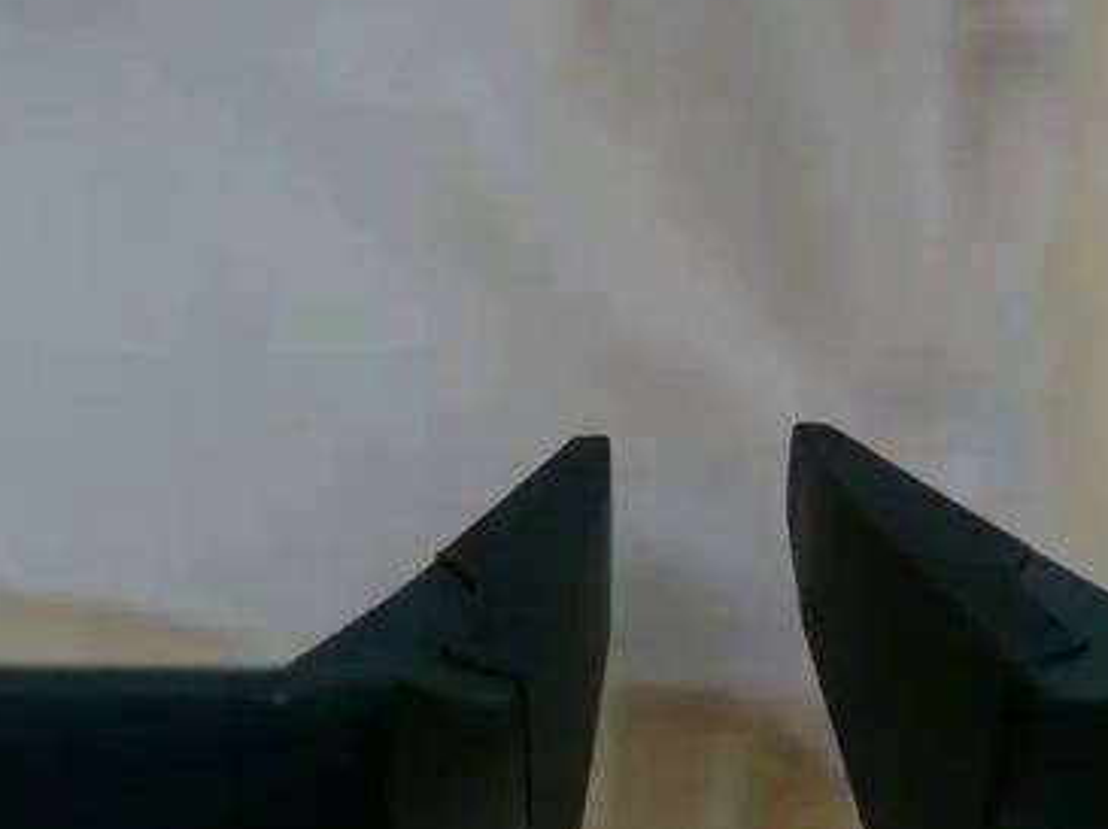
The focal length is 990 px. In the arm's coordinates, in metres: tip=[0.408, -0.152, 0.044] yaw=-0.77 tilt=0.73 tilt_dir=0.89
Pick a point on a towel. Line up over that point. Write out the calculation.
Towel: at (393, 156)
Where the gripper would land: (704, 542)
Offset right in the image: about -0.053 m
Offset up in the image: about 0.068 m
Image right, in the arm's axes = (cos(yaw), sin(yaw)) = (cos(-0.77), sin(-0.77)) = (0.718, -0.696)
Image up, in the arm's axes = (-sin(yaw), cos(yaw)) = (0.696, 0.718)
Move = offset right * image right + offset up * image up = -0.053 * (0.718, -0.696) + 0.068 * (0.696, 0.718) = (0.009, 0.086) m
New position = tip + move = (0.408, -0.152) + (0.009, 0.086) = (0.417, -0.066) m
Length of the move = sqrt(0.009^2 + 0.086^2) = 0.086 m
Lined up before moving (within 0.02 m)? 0.086 >= 0.02, so no
